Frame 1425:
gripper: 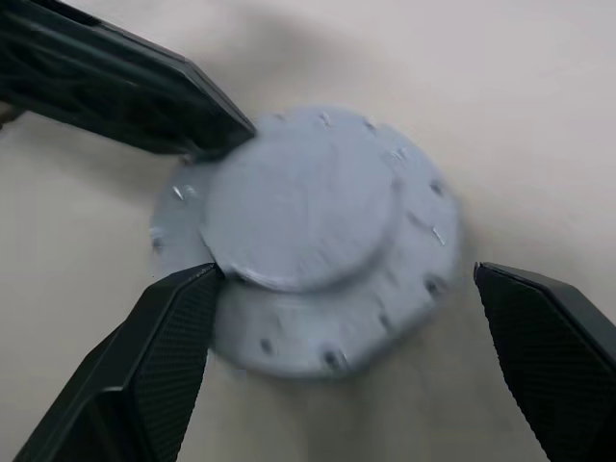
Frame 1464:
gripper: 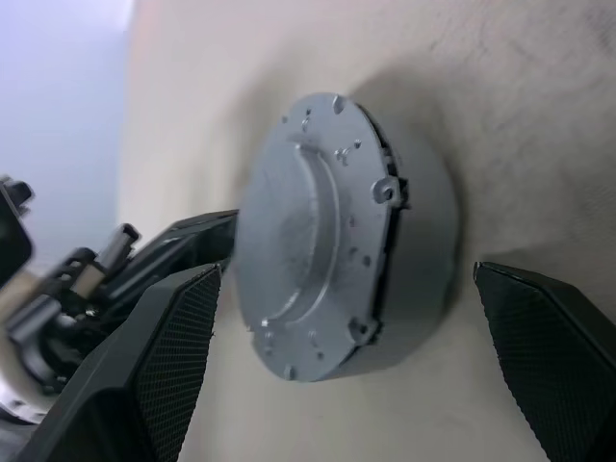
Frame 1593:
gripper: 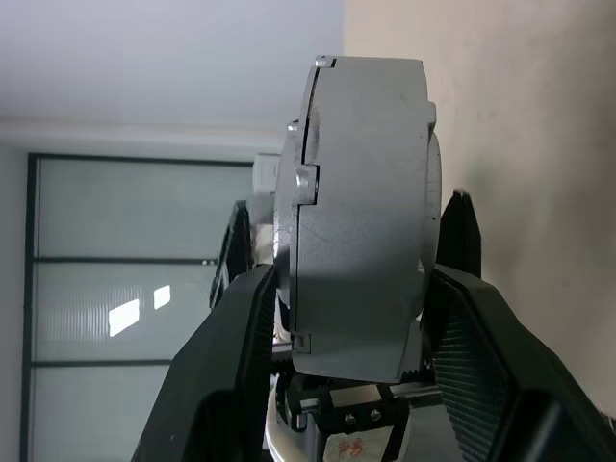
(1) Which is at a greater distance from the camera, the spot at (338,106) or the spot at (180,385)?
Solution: the spot at (338,106)
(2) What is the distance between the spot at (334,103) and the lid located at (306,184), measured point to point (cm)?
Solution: around 2.1 centimetres
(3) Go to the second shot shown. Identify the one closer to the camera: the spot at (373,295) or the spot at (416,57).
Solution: the spot at (373,295)
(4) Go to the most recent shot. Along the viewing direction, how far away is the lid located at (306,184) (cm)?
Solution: around 8.0 centimetres
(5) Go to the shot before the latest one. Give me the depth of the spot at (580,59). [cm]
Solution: around 9.2 centimetres
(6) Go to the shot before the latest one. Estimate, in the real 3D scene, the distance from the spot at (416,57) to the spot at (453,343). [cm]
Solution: around 9.6 centimetres
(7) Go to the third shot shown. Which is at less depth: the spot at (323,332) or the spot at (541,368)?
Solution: the spot at (541,368)
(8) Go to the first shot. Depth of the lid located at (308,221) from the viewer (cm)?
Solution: around 10.2 centimetres
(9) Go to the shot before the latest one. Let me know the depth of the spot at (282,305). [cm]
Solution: around 11.9 centimetres
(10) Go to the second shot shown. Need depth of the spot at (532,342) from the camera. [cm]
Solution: around 7.5 centimetres
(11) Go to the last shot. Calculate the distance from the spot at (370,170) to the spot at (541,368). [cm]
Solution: around 4.7 centimetres
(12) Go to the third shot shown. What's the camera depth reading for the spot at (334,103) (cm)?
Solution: around 8.6 centimetres
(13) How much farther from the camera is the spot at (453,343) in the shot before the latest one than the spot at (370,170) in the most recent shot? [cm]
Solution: 3.0 centimetres
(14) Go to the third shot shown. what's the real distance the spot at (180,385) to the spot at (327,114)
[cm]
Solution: around 6.2 centimetres
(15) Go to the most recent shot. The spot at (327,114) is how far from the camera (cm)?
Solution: around 8.5 centimetres
